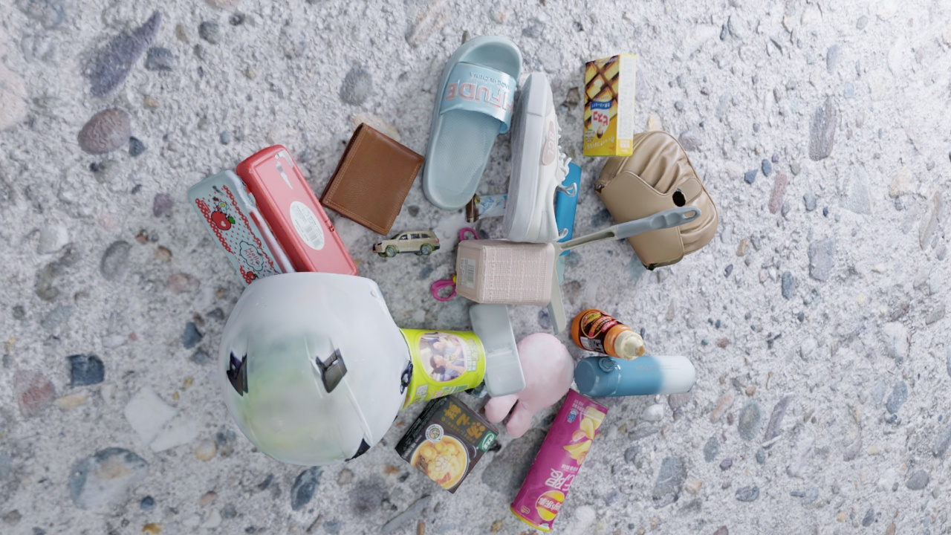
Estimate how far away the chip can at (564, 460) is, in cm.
105.5
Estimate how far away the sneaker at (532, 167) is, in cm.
93.3
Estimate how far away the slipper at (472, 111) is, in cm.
91.7
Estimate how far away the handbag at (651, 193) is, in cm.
103.6
